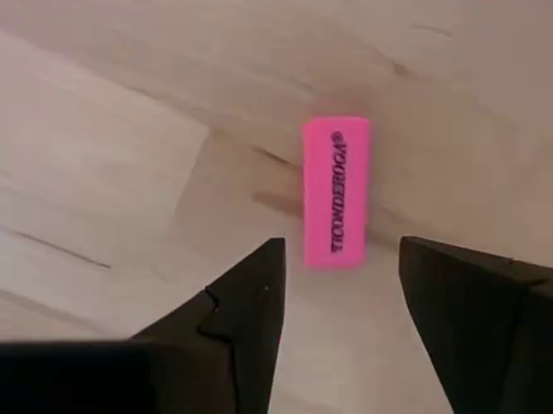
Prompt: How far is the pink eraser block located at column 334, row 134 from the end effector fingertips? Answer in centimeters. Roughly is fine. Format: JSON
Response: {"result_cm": 4}

